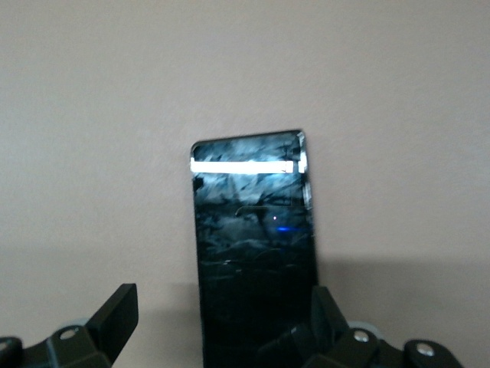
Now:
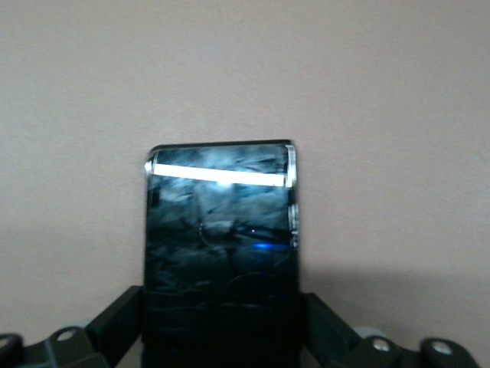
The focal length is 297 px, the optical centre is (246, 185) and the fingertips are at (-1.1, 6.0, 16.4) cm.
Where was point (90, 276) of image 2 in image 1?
[154, 246]
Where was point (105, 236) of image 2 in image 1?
[163, 214]
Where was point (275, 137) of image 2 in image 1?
[288, 128]
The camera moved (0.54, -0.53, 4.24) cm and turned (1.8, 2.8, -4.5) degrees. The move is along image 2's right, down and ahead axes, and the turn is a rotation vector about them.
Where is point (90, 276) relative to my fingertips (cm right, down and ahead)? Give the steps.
In image 1: (154, 246)
Lens distortion: small
With the camera's turn undone = (154, 246) rotated by (-1.8, -2.8, 4.5) degrees = (132, 249)
Disparity in x = 132 - 90 = 42 px
Pixels from centre = 132 - 246 = -114 px
Depth = (focal length * move right - pixels from centre * move ahead) / disparity = (297 * 0.54 - (-114) * 4.24) / 42 = (160.38 - (-483.36)) / 42 = 643.74 / 42 = 15.3 cm
Right of the camera = (x - centre x) * depth / focal length = (90 - 246) * 15.3 / 297 = -8.0 cm
Down from the camera = (y - centre y) * depth / focal length = (276 - 185) * 15.3 / 297 = 4.7 cm
From the fingertips = (right, down, depth) - fingertips = (-8.0, 4.7, 15.3) - (-1.1, 6.0, 16.4) = (-6.9, -1.3, -1.1) cm
Is that point where the fingertips would close? no
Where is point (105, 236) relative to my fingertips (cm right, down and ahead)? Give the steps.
In image 1: (163, 214)
Lens distortion: small
With the camera's turn undone = (163, 214) rotated by (-1.8, -2.8, 4.5) degrees = (144, 217)
Disparity in x = 144 - 105 = 39 px
Pixels from centre = 144 - 246 = -102 px
Depth = (focal length * move right - pixels from centre * move ahead) / disparity = (297 * 0.54 - (-102) * 4.24) / 39 = (160.38 - (-432.48)) / 39 = 592.86 / 39 = 15.2 cm
Right of the camera = (x - centre x) * depth / focal length = (105 - 246) * 15.2 / 297 = -7.2 cm
Down from the camera = (y - centre y) * depth / focal length = (236 - 185) * 15.2 / 297 = 2.6 cm
From the fingertips = (right, down, depth) - fingertips = (-7.2, 2.6, 15.2) - (-1.1, 6.0, 16.4) = (-6.1, -3.4, -1.2) cm
Is that point where the fingertips would close? no
